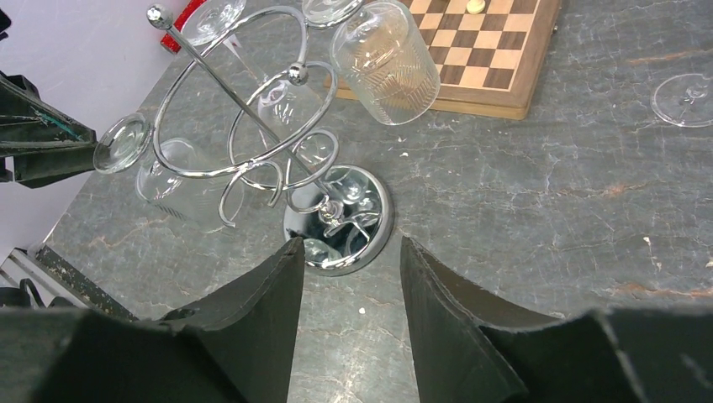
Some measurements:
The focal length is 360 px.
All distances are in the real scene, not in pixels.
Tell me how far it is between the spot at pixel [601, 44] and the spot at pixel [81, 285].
822 mm.
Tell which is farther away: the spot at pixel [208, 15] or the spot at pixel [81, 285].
The spot at pixel [81, 285].
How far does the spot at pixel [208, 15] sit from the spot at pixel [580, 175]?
400 mm.
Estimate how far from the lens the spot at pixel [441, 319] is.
78 mm.
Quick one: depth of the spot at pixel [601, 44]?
438 mm.
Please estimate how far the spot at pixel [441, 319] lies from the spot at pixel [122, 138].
300 mm.
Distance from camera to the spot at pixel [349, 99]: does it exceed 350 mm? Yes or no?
Yes.
